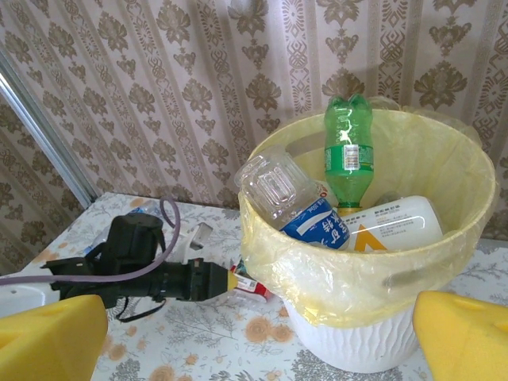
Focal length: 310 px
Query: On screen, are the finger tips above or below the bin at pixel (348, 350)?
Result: Above.
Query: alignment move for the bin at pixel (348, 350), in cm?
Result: Right by 12.0 centimeters and down by 28.3 centimeters.
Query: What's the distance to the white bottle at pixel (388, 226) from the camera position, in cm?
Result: Roughly 32.0 centimeters.
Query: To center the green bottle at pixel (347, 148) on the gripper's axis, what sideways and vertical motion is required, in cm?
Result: Right by 11.2 centimeters and down by 4.2 centimeters.
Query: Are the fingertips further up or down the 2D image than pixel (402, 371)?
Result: Up.
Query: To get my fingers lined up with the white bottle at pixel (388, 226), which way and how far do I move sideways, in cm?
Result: Right by 13.7 centimeters.
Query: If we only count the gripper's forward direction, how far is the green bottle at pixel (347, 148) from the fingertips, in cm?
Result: Roughly 29.5 centimeters.
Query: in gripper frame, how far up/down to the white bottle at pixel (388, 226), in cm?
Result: Down by 9.7 centimeters.
